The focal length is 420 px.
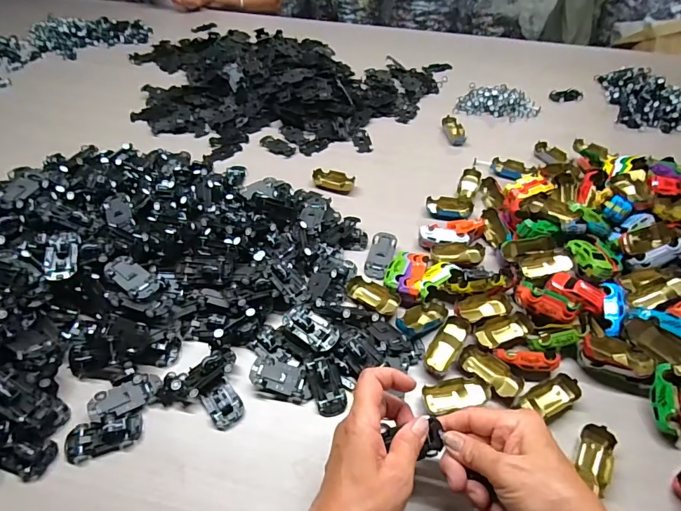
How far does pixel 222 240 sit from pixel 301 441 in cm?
23.7

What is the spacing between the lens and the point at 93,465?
0.375 m

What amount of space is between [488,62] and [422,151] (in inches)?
14.37

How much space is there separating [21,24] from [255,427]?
123.4 cm

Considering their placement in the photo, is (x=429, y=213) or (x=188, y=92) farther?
(x=188, y=92)

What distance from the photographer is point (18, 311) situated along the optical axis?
0.422m

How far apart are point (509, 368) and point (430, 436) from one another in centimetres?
13.3

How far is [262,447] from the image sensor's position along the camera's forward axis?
38.7cm

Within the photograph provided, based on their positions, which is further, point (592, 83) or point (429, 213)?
point (592, 83)

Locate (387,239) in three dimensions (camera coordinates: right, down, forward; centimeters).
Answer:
(6.0, -2.1, 54.2)

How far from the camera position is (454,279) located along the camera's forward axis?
0.497m

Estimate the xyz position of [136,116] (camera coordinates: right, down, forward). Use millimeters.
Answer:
(-365, -250, 759)

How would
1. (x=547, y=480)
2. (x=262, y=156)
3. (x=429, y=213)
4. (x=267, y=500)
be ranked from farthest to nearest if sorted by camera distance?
(x=262, y=156), (x=429, y=213), (x=267, y=500), (x=547, y=480)

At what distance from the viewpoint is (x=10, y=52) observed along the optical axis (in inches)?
35.69

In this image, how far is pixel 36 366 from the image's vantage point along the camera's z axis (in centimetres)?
40.1

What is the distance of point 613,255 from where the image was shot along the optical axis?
523 millimetres

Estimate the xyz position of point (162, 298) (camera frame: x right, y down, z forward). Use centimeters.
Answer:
(-19.0, 4.6, 45.1)

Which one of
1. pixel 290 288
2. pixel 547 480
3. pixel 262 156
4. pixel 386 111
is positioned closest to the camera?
pixel 547 480

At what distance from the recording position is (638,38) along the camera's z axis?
5.431 feet

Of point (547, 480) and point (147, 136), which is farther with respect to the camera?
point (147, 136)

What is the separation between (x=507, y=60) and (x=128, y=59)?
81.8cm

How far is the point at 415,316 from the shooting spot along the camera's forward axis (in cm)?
48.0

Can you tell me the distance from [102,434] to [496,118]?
75.4 cm
